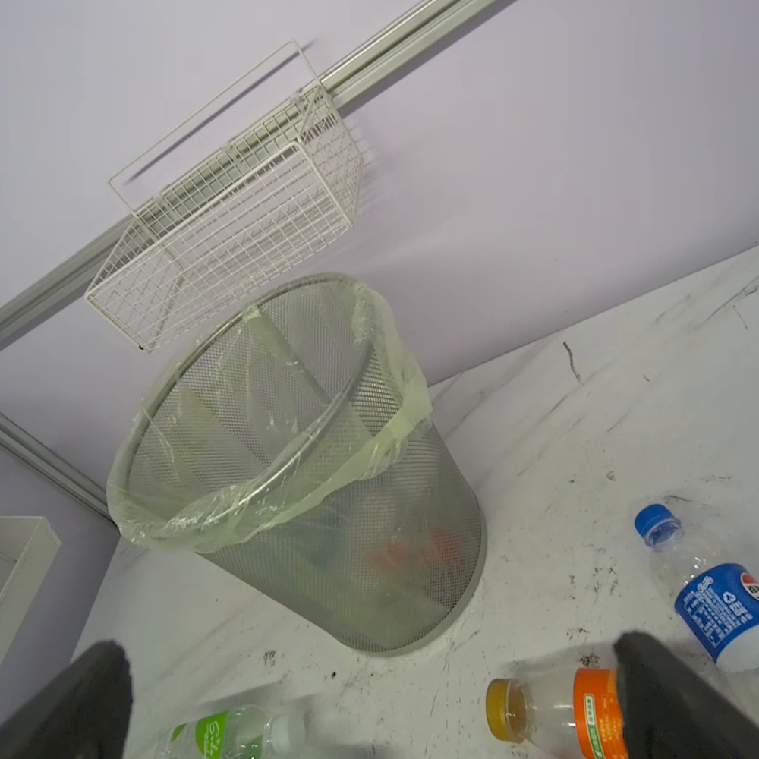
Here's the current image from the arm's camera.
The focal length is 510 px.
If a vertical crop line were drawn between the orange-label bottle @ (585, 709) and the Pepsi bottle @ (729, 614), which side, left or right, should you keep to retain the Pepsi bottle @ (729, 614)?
Right
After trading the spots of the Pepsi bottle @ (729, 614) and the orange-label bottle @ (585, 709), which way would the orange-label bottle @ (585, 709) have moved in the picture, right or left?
Right
